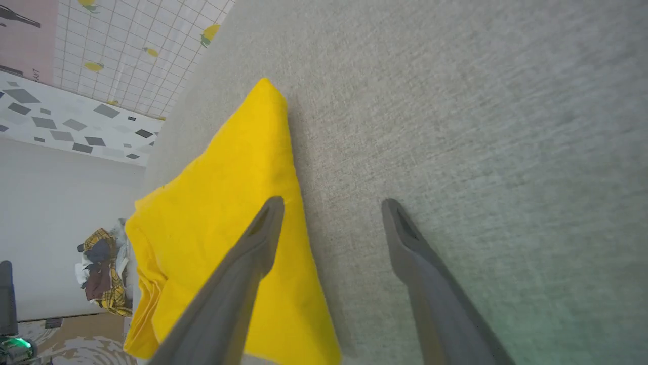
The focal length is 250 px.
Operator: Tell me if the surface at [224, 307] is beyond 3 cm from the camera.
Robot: yes
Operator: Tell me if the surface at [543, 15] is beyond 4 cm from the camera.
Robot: yes
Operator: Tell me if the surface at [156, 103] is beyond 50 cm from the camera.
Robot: yes
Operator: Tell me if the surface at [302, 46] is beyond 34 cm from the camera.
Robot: no
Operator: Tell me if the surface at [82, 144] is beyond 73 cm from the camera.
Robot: yes
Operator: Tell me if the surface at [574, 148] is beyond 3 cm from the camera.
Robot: yes
